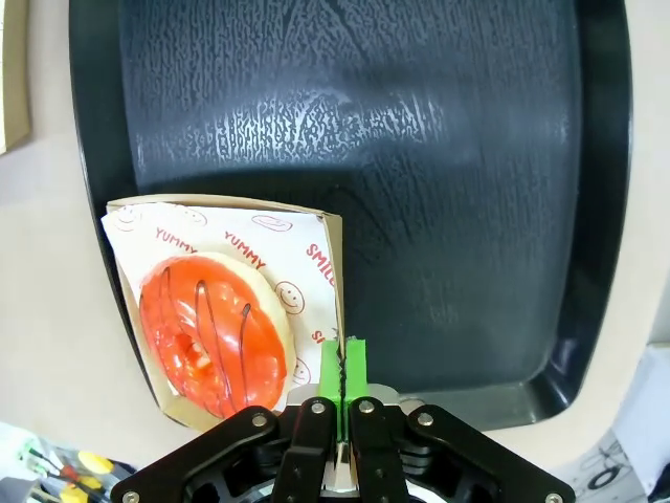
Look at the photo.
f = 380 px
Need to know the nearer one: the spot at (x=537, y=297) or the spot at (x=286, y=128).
the spot at (x=286, y=128)
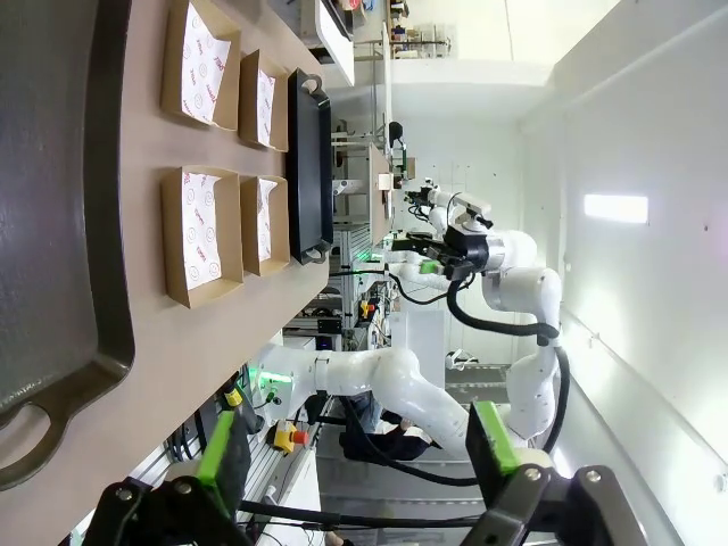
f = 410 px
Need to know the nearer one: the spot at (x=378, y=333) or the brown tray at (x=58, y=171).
the brown tray at (x=58, y=171)
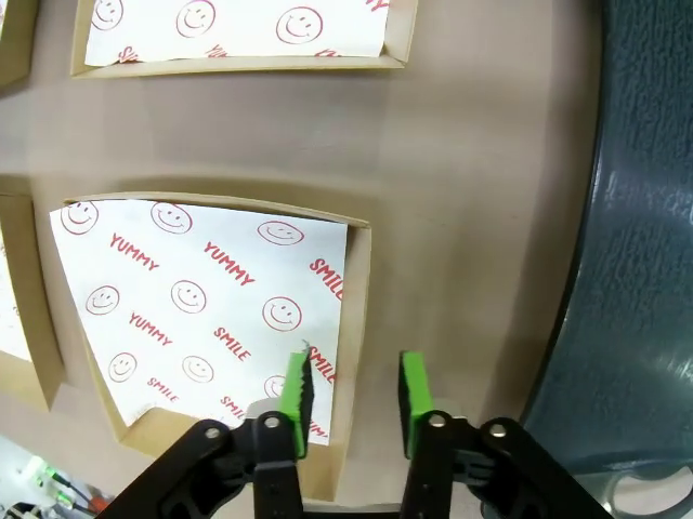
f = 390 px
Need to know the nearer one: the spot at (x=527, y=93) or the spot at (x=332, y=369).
the spot at (x=527, y=93)
